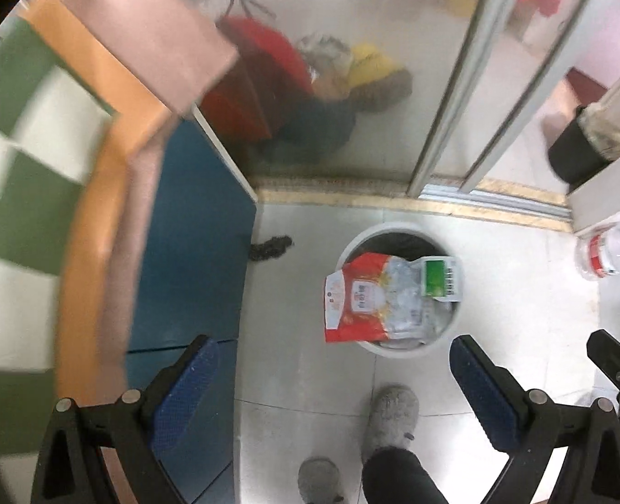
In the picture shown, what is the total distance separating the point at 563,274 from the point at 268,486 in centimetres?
120.1

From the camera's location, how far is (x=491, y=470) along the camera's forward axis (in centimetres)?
55.0

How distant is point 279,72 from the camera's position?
43.0cm

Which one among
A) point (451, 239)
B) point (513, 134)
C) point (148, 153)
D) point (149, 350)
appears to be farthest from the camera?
point (451, 239)

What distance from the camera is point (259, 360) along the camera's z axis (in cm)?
73.1

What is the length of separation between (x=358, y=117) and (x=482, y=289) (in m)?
0.597

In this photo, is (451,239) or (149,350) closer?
(149,350)

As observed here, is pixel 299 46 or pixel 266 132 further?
pixel 266 132

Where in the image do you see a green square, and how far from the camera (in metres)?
(440, 278), 0.475 metres

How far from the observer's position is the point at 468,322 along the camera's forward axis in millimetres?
695

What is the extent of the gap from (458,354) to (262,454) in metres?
0.810

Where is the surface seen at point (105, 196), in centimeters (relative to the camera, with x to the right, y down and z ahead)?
(-18.3, -4.9, 19.7)

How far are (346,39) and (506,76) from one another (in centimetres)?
30.1

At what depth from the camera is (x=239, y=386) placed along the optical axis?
0.715 metres

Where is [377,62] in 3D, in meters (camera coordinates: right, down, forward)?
(0.105, -0.315, 0.377)

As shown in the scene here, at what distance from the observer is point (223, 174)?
516 mm

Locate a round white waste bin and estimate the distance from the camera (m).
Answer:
(452, 313), 0.466 m

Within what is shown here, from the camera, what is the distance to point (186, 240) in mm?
411

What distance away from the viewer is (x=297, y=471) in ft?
2.075
